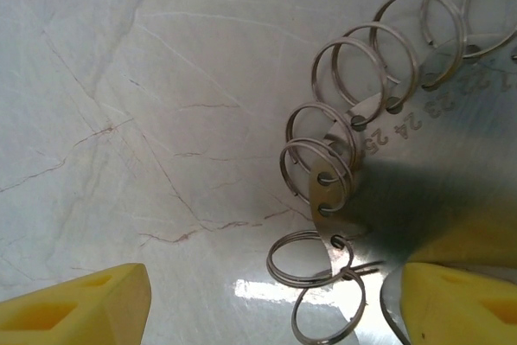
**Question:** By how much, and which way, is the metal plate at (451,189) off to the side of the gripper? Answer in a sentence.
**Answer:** The off-center distance of the metal plate at (451,189) from the gripper centerline is 4.4 cm right.

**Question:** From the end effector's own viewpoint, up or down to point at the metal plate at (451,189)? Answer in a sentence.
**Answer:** To line up on the metal plate at (451,189), the camera view shows the gripper should go up.

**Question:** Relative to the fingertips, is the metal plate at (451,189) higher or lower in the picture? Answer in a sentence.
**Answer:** In the picture, the metal plate at (451,189) appears higher than the fingertips.

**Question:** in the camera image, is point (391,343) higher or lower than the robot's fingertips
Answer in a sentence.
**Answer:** Point (391,343) is lower in the camera image.

